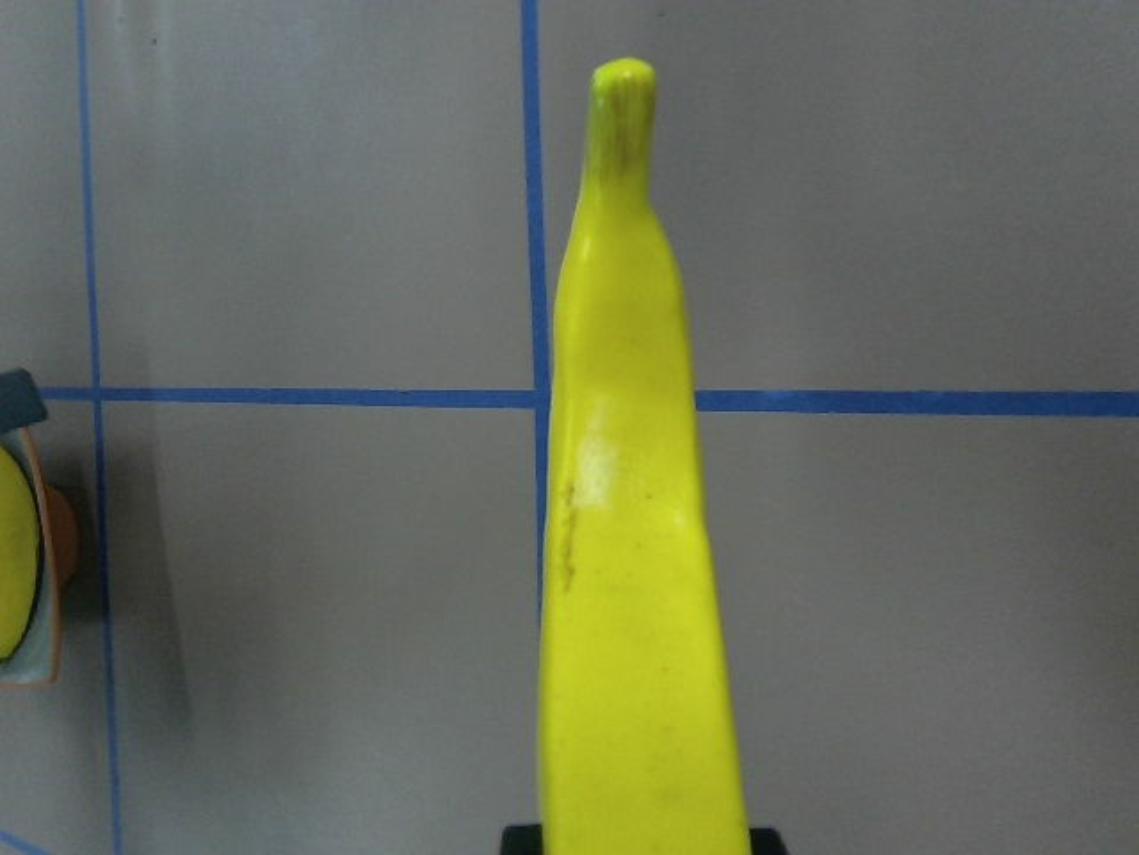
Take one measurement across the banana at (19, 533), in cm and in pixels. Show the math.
True size ≈ 13.1 cm
Endpoints: (19, 469), (19, 643)
Size in the image = 643 - 469 = 174 px
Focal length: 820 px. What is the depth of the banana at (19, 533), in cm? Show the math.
Depth = focal length × true size / size in the image = 820 × 13.1 / 174 = 61.7 cm
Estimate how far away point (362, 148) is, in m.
0.487
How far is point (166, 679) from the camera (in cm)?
61.1
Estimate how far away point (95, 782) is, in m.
0.664
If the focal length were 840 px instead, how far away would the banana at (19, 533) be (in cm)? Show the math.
Depth = focal length × true size / size in the image = 840 × 13.1 / 174 = 63.2 cm
